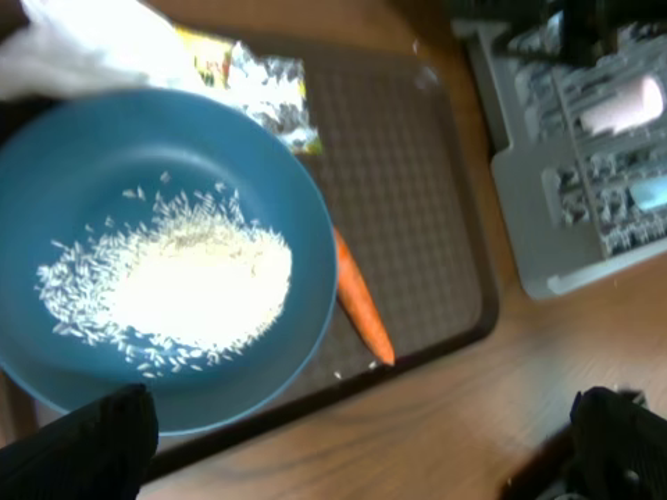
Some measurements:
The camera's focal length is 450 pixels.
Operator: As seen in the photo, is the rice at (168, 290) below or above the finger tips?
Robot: above
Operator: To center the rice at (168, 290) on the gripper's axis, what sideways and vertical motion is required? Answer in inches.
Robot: 5.0 left, 3.1 down
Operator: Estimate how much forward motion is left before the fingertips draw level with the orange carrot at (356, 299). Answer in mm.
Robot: 232
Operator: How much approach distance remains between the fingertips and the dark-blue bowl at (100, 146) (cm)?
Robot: 20.1
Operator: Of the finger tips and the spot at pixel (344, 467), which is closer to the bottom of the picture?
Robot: the spot at pixel (344, 467)
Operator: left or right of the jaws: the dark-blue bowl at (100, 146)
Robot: left
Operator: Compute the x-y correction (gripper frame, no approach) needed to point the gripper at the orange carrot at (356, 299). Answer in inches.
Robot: 0.3 left, 4.7 down
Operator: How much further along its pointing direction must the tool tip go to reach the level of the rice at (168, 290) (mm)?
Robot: 180
